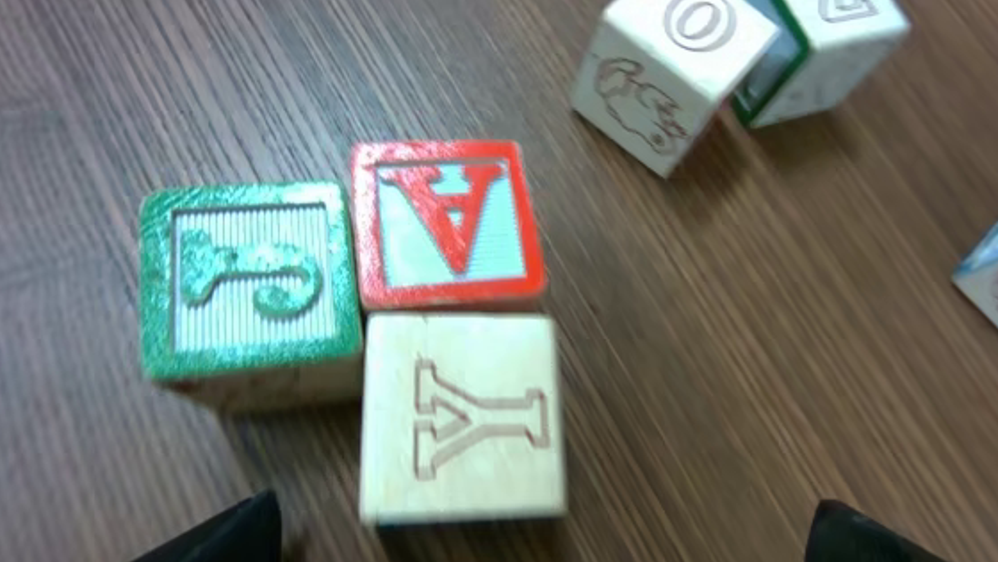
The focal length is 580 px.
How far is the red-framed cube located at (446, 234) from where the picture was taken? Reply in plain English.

It's roughly 9.6 centimetres from the lens.

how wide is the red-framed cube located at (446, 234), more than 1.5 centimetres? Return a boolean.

True

